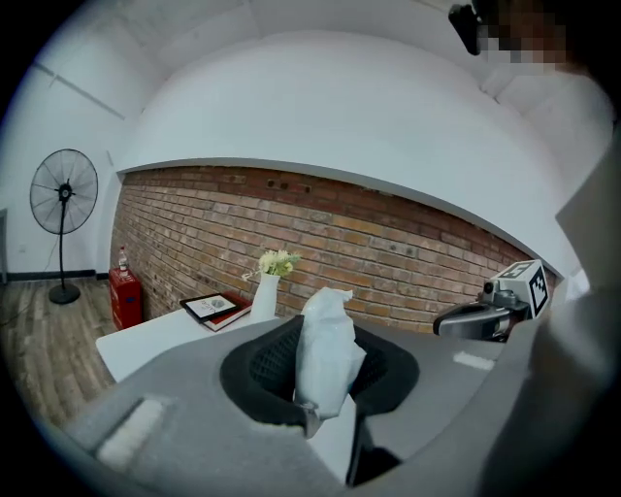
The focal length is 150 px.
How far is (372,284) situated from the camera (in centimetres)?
62.7

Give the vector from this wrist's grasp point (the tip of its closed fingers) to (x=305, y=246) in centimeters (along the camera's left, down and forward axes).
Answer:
(4.2, -5.5, 55.7)

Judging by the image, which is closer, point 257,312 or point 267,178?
point 257,312

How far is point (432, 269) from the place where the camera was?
59.6 cm

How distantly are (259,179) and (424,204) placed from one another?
2.792ft

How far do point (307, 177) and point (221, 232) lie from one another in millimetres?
538

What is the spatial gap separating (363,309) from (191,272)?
0.986 meters

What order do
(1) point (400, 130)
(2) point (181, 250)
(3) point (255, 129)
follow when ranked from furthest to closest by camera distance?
(2) point (181, 250)
(3) point (255, 129)
(1) point (400, 130)

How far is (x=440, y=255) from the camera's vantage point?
1.945 ft

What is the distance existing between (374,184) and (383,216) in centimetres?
15.8

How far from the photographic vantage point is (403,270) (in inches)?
24.17

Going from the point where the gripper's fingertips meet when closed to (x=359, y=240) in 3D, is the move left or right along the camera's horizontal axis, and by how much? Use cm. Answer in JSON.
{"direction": "right", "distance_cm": 20.3}

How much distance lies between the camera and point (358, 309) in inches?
24.71

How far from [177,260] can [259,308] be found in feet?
2.452

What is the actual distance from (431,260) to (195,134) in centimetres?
150.2

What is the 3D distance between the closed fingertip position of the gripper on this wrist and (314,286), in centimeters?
55.9

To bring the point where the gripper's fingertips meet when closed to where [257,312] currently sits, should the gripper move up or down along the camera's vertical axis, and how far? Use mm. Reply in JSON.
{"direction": "down", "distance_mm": 196}

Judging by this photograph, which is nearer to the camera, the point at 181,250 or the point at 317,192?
the point at 317,192

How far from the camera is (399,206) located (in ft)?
2.050

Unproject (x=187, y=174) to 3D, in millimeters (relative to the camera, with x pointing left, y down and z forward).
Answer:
(873, -505, 779)

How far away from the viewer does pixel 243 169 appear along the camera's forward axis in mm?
721

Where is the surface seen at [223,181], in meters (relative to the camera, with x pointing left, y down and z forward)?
(0.517, -0.380, 0.734)

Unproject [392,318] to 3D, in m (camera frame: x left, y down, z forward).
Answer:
(-0.381, 0.347, 0.608)

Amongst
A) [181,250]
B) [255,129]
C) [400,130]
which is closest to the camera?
[400,130]

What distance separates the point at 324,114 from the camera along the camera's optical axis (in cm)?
53.3

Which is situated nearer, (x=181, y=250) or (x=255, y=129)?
(x=255, y=129)

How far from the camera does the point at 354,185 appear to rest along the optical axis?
65.2 centimetres
